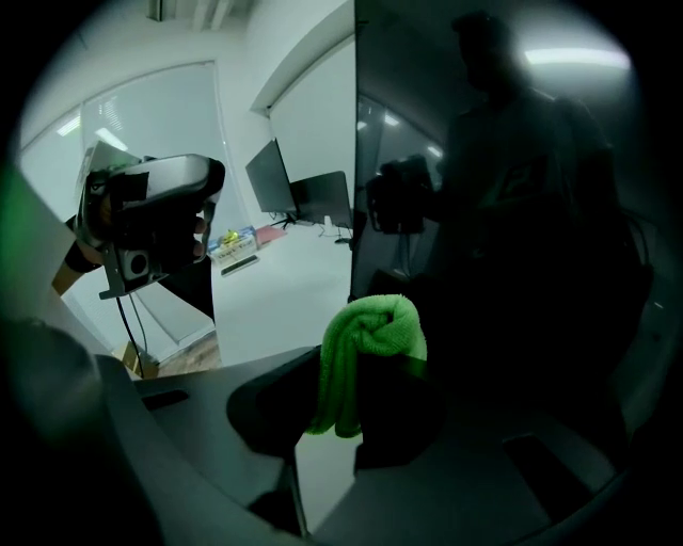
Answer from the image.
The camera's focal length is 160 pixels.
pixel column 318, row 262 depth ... 50.6 cm
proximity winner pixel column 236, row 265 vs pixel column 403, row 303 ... pixel column 403, row 303
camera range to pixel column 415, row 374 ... 6.0 cm
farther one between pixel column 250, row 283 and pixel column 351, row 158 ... pixel column 351, row 158
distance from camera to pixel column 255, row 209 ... 128.7 cm
